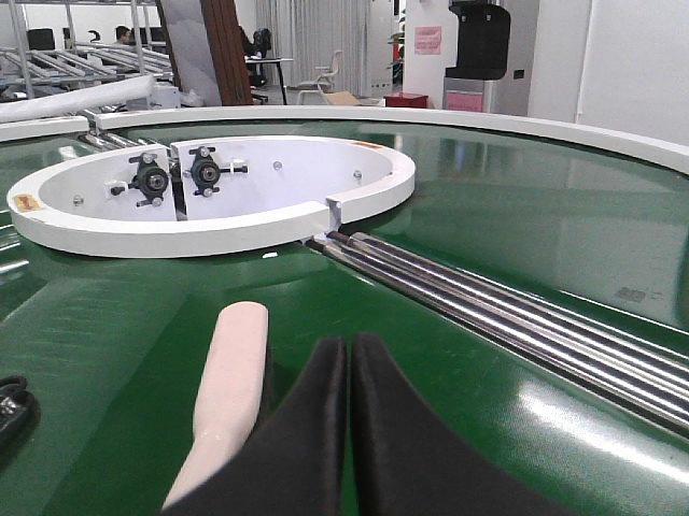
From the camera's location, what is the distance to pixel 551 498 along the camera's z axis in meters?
0.303

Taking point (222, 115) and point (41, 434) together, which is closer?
point (41, 434)

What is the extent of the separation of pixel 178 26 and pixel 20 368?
2.004 m

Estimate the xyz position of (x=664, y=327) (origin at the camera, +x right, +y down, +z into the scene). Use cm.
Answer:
(28.2, 7.9, 47.6)

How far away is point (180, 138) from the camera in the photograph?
4.609 ft

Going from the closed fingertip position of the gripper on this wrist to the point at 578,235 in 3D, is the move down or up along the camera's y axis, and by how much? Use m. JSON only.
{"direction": "up", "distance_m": 0.034}

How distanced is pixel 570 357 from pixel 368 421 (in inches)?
15.54

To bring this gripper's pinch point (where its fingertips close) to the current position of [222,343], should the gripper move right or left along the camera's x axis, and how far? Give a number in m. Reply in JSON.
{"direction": "left", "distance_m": 0.083}

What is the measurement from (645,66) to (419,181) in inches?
104.96

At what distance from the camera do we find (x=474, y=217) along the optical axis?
2.531 ft

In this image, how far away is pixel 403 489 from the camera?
0.209ft

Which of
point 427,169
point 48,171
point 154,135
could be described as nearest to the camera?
point 48,171

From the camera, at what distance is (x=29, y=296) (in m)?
0.549

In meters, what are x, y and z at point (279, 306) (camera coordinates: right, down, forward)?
(-0.065, 0.067, 0.522)

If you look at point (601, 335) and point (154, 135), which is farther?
point (154, 135)

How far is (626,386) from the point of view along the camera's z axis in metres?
0.397

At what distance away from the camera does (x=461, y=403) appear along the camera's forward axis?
382mm

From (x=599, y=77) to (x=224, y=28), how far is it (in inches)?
90.77

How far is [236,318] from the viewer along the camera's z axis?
1.265ft

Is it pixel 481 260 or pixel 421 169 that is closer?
pixel 481 260

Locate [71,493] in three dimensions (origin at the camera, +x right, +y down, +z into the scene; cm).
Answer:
(-16.0, 14.9, 31.3)

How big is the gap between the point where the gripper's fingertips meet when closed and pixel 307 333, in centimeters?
36.1

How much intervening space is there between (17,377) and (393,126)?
127.8cm

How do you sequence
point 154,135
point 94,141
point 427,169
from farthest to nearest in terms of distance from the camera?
point 154,135 → point 94,141 → point 427,169

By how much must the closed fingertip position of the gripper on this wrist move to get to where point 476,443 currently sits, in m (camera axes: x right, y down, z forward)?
(0.084, 0.102, 0.224)

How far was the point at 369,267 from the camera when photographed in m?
0.606

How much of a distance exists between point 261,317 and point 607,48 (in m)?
3.356
